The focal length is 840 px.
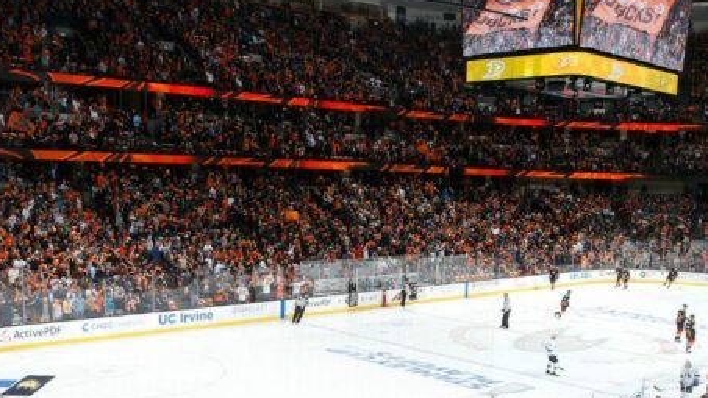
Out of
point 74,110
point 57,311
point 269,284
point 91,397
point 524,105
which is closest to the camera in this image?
point 91,397

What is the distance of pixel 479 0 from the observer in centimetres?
2671

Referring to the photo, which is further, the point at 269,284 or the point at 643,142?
the point at 643,142

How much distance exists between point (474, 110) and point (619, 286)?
14.7 meters

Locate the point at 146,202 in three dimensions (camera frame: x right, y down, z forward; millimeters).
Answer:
(-8443, 208, 34993)

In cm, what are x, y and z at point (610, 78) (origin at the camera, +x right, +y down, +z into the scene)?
(773, -358, 2512)

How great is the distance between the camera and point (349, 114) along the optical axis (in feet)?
162

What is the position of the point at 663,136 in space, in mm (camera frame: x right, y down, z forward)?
(21376, -4266, 57001)

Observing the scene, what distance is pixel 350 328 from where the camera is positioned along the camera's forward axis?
95.0 ft

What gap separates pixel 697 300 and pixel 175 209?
23.5 meters

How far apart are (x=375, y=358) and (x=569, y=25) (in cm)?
1104

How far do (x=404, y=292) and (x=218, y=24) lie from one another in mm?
18313

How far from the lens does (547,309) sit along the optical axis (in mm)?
33547

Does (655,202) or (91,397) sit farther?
(655,202)

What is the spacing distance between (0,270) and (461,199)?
27398 millimetres

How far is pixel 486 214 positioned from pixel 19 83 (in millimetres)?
24179

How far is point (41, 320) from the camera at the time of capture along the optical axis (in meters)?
24.8

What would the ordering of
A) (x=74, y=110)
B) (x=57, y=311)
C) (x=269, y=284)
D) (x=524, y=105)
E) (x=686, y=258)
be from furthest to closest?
1. (x=524, y=105)
2. (x=686, y=258)
3. (x=74, y=110)
4. (x=269, y=284)
5. (x=57, y=311)

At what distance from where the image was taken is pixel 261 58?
144ft

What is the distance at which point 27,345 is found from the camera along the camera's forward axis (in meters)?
24.4

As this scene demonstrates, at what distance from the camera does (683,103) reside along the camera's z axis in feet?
180

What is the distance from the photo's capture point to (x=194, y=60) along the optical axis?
41.1 m

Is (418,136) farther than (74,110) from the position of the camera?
Yes
